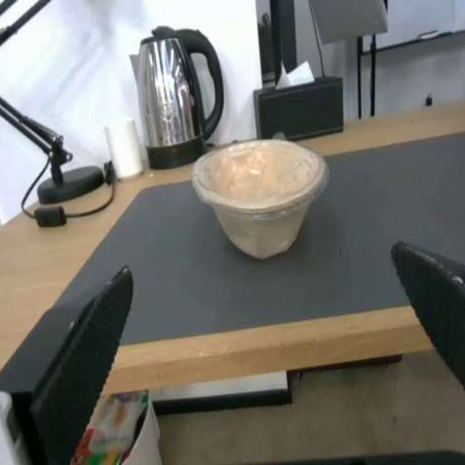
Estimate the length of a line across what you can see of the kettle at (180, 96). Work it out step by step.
Real size ≈ 19.7 cm
Endpoints: (139, 100), (222, 92)
Apparent size = √((222 - 139)² + (100 - 92)²) = 83 px
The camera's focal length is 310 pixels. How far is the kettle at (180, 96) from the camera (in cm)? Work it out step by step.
Depth = focal length × real size / apparent size = 310 × 19.7 / 83 = 73.6 cm
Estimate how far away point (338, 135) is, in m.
0.735
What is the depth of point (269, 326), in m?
0.249
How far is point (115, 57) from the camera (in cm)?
80.8
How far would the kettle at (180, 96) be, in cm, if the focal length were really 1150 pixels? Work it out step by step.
Depth = focal length × real size / apparent size = 1150 × 19.7 / 83 = 273.0 cm
